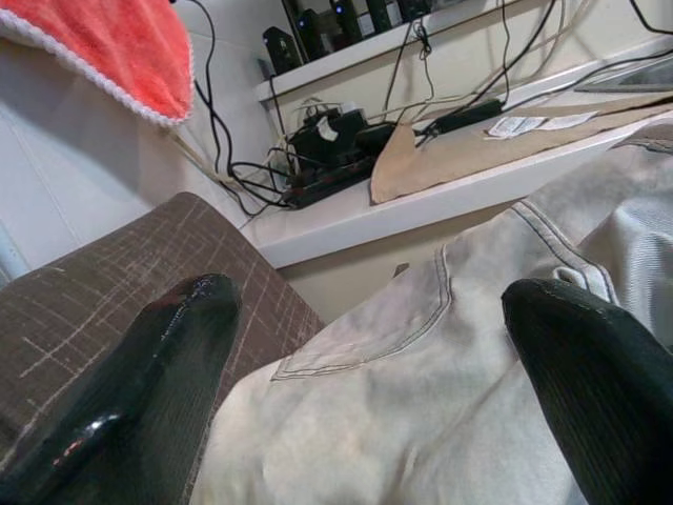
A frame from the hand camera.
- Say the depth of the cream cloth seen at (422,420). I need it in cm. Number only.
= 21.6
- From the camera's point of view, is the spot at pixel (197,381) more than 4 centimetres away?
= yes
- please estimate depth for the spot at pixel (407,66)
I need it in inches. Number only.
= 36.4
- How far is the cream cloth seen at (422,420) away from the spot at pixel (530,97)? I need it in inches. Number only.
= 34.1
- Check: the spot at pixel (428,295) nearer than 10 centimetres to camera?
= no
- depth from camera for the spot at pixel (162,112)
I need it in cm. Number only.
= 40.9
